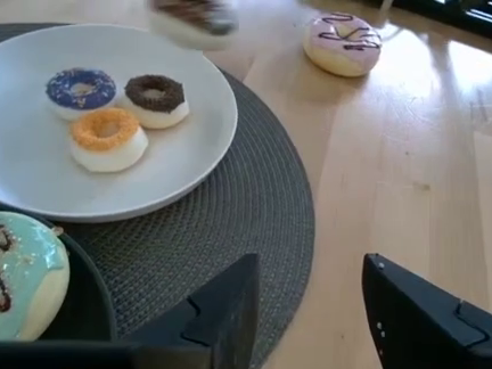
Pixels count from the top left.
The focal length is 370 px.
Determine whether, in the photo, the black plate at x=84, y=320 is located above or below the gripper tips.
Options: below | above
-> below
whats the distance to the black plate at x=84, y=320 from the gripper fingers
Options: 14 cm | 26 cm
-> 14 cm
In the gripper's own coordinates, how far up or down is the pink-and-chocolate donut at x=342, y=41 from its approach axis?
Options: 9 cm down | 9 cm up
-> 9 cm up
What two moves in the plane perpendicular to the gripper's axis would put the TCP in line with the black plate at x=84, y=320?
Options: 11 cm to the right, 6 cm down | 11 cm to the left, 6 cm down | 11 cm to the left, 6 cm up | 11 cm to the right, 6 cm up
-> 11 cm to the left, 6 cm down
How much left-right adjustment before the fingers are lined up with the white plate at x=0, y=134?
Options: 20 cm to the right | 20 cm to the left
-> 20 cm to the left
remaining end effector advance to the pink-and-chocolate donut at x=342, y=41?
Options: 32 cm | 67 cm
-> 32 cm
